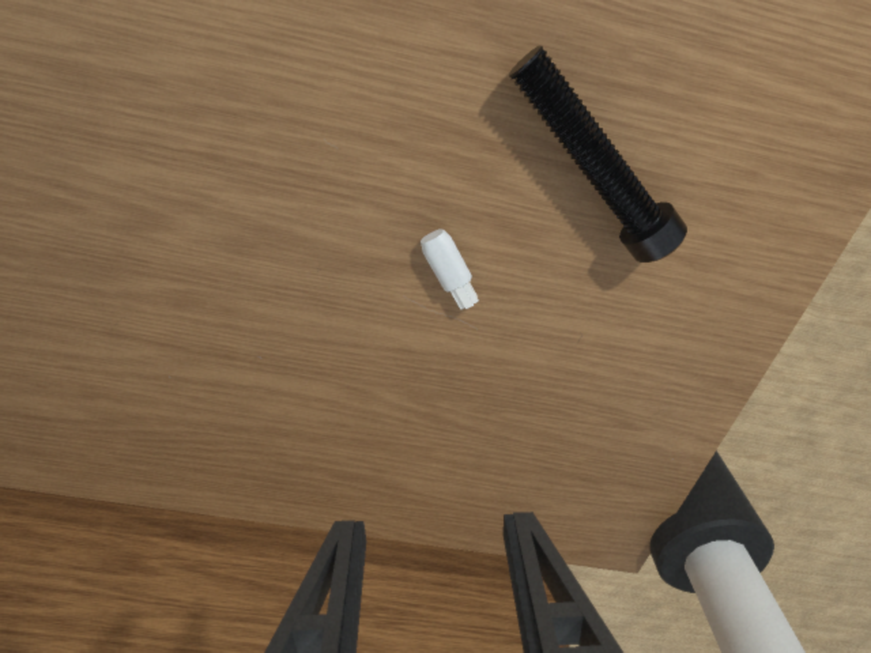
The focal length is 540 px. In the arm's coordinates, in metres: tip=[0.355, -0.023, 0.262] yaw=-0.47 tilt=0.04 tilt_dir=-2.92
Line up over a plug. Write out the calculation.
Plug: at (449, 267)
Spot straight below the gripper: (433, 225)
Gap right in the picture ≈ 0.008 m
Gap up in the picture ≈ -0.021 m
Picture right, in the arm's axes = (cos(yaw), sin(yaw)) = (cos(-0.47), sin(-0.47)) = (0.892, -0.453)
Picture up, in the arm's axes = (-sin(yaw), cos(yaw)) = (0.453, 0.892)
Move = gap right * picture right + gap up * picture up = 0.008 * (0.892, -0.453) + (-0.021) * (0.453, 0.892) = (-0.002, -0.022) m
Target = tip + move = (0.355, -0.023) + (-0.002, -0.022) = (0.353, -0.045) m
Distance to move = sqrt((-0.002)^2 + (-0.022)^2) = 0.022 m
Lined up before moving (within 0.02 m)? 0.022 >= 0.02, so no
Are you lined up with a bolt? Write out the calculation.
Bolt: at (599, 161)
Spot straight below the gripper: (433, 225)
Gap right in the picture ≈ 0.082 m
Gap up in the picture ≈ 0.039 m
Picture right, in the arm's axes = (cos(yaw), sin(yaw)) = (cos(-0.47), sin(-0.47)) = (0.892, -0.453)
Picture up, in the arm's axes = (-sin(yaw), cos(yaw)) = (0.453, 0.892)
Move = gap right * picture right + gap up * picture up = 0.082 * (0.892, -0.453) + 0.039 * (0.453, 0.892) = (0.091, -0.002) m
Target = tip + move = (0.355, -0.023) + (0.091, -0.002) = (0.446, -0.025) m
Distance to move = sqrt(0.091^2 + (-0.002)^2) = 0.091 m
Lined up (within 0.02 m)? 0.091 >= 0.02, so no
